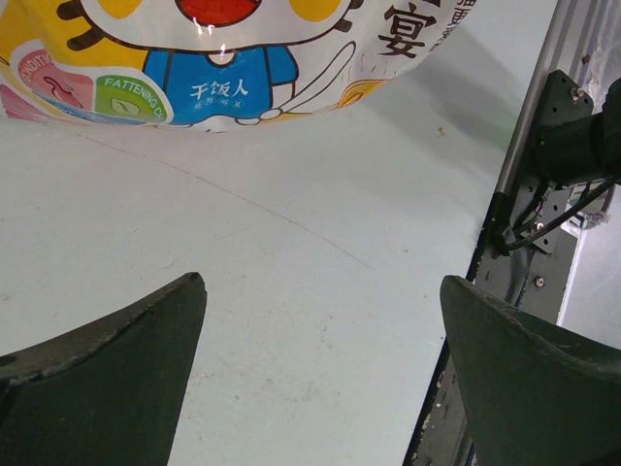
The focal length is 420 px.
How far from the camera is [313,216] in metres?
0.337

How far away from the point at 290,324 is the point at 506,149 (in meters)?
0.289

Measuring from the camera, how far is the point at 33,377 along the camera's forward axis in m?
0.066

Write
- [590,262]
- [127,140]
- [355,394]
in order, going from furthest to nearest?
[590,262]
[355,394]
[127,140]

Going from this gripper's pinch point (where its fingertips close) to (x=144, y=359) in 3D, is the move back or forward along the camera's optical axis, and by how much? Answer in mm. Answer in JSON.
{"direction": "back", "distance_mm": 47}

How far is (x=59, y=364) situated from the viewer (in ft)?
0.244

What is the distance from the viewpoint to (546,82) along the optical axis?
1.475 feet

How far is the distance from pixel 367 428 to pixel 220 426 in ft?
0.395

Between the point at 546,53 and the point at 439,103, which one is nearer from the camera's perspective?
the point at 439,103

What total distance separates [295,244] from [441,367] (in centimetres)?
17.8

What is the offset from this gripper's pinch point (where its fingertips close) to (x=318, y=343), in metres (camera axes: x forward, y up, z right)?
(0.180, -0.069, 0.004)

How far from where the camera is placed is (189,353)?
13.6cm

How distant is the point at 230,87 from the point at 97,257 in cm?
15.8

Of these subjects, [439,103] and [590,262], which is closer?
[439,103]

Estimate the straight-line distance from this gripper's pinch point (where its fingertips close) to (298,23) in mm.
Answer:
109

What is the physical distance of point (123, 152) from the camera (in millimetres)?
288

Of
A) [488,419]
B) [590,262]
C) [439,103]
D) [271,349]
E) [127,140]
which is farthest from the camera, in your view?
[590,262]

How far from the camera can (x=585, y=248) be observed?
17.93 inches

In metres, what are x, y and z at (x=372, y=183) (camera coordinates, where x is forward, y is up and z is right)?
(0.360, 0.043, 0.054)

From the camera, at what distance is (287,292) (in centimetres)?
32.3

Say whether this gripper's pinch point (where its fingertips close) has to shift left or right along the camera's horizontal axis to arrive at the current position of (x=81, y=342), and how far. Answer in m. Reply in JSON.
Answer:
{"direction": "left", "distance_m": 0.050}

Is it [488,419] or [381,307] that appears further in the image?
[381,307]

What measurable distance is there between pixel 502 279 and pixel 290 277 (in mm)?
217

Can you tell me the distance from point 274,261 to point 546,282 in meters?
0.292

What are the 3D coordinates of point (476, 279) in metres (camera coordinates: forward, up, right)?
(0.391, -0.044, 0.159)

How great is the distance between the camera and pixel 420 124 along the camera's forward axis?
38.6 cm

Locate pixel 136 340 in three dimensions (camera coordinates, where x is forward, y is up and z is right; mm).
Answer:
(98, -25, -41)
